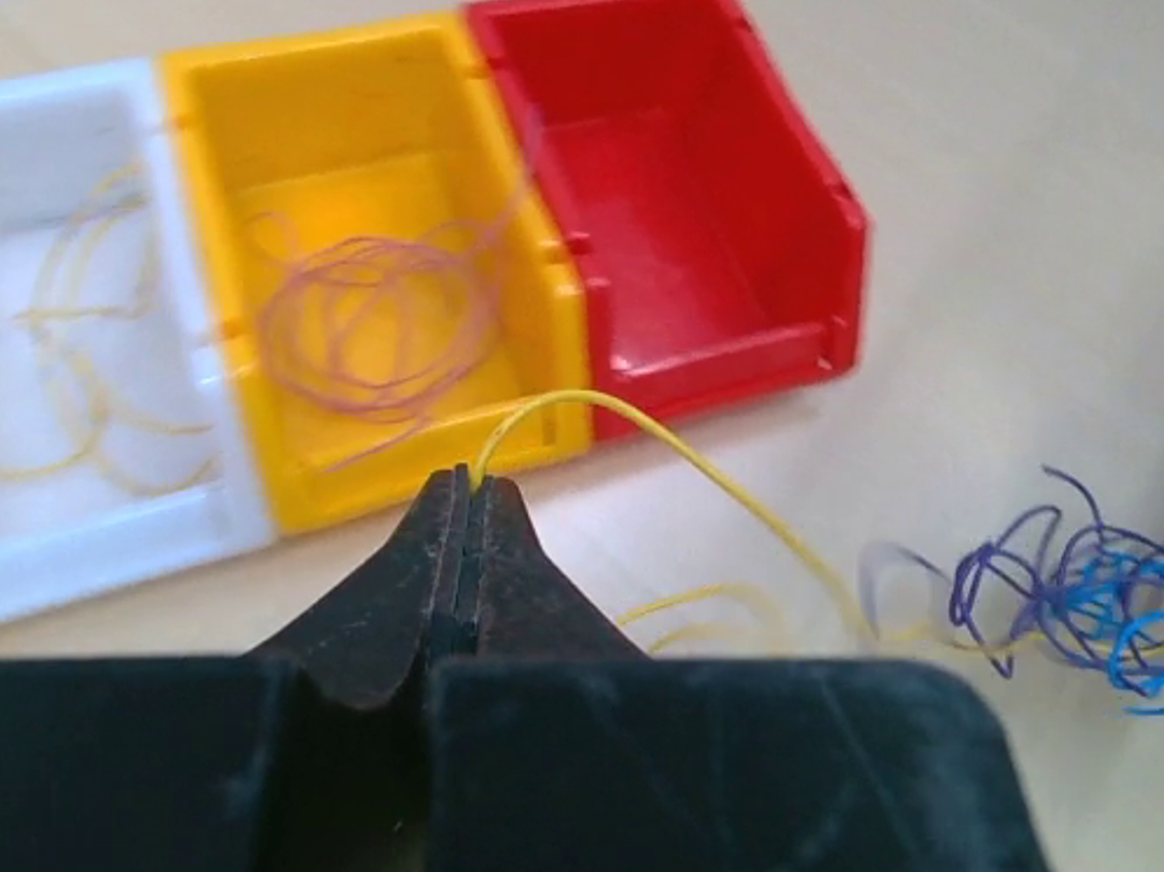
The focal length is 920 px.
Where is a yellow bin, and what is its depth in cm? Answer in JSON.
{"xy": [368, 132], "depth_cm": 40.3}
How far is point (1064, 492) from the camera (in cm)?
40.0
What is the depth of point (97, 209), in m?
0.384
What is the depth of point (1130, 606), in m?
0.371
